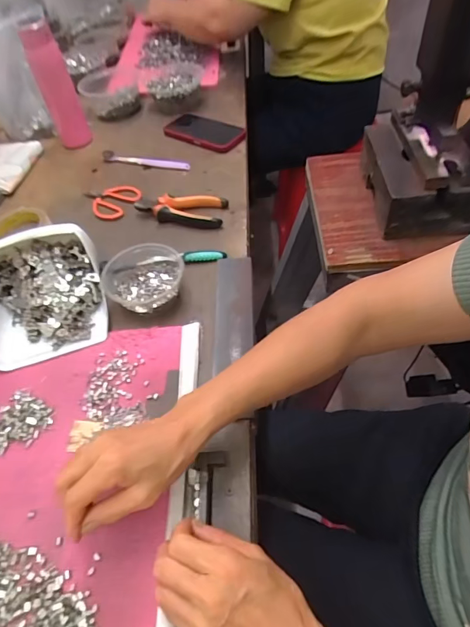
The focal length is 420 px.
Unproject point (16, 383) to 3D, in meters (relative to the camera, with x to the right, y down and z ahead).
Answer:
(-0.263, 0.085, 0.503)

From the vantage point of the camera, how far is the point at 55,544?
389mm

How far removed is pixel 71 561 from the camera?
0.379m

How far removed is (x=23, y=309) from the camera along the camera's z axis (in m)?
0.552

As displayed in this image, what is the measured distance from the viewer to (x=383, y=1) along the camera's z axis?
3.444ft

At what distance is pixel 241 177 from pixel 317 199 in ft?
0.467

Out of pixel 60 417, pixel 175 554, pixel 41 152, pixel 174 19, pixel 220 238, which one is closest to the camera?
pixel 175 554

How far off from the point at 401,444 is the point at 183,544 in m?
0.348

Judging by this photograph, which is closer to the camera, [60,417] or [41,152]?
[60,417]

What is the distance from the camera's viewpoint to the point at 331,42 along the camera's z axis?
105.2cm

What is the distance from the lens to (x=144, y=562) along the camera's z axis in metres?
0.376

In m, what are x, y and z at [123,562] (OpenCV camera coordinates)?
(-0.101, 0.225, 0.377)

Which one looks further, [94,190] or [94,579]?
[94,190]

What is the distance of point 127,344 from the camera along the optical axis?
52.5 centimetres

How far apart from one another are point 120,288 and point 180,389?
177mm

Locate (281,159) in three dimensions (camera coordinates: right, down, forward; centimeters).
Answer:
(17.5, -57.9, 157.1)

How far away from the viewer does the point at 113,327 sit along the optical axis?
55.1 cm

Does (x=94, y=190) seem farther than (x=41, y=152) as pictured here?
No

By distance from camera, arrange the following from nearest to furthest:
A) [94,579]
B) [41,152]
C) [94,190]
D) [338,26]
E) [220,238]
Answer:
1. [94,579]
2. [220,238]
3. [94,190]
4. [41,152]
5. [338,26]

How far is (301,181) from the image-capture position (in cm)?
183.9

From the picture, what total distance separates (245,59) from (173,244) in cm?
85.9

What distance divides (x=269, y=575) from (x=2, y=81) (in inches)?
40.82

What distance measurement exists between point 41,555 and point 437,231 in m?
0.655
